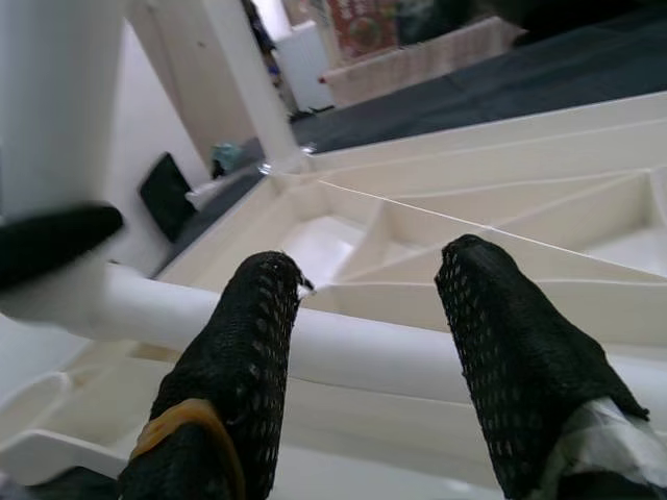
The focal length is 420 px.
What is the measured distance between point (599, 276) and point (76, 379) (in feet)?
0.905

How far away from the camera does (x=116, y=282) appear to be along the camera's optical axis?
0.224 metres

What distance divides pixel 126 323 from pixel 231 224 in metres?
0.170

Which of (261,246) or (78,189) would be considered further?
(261,246)

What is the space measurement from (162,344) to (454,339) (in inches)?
6.58

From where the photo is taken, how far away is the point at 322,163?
1.418ft

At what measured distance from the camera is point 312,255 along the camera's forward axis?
33.2cm

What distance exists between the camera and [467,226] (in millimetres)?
248

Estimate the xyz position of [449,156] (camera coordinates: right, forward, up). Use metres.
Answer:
(0.095, 0.343, 0.073)

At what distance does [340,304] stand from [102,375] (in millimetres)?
139

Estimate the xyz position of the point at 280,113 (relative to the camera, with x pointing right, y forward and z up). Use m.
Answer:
(-0.052, 0.425, 0.135)

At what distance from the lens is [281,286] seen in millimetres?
89

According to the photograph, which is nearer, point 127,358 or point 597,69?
point 127,358

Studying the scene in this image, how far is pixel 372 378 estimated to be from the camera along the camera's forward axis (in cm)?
15.3

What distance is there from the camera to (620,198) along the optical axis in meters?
0.228

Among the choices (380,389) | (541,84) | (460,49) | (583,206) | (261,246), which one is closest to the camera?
(380,389)

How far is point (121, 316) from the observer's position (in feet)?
0.711

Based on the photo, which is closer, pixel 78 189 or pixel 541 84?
pixel 78 189

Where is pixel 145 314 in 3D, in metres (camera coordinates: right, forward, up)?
(-0.093, 0.211, -0.034)

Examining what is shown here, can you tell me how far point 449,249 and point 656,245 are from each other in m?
0.182

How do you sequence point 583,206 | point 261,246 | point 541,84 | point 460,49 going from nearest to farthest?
point 583,206
point 261,246
point 541,84
point 460,49

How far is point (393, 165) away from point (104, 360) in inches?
10.35

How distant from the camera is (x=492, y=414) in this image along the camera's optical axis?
70mm
